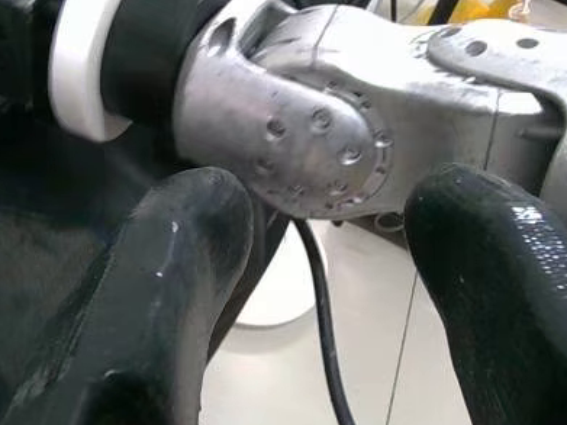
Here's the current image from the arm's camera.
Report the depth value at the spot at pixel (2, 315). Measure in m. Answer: 0.164 m.
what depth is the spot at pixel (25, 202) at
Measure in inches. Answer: 7.4 in.
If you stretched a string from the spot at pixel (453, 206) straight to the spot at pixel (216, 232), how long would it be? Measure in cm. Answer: 3.5 cm.
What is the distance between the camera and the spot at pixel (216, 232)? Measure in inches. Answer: 3.4 in.
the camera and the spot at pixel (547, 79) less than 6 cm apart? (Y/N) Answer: N.
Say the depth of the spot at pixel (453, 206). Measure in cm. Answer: 8.5 cm.
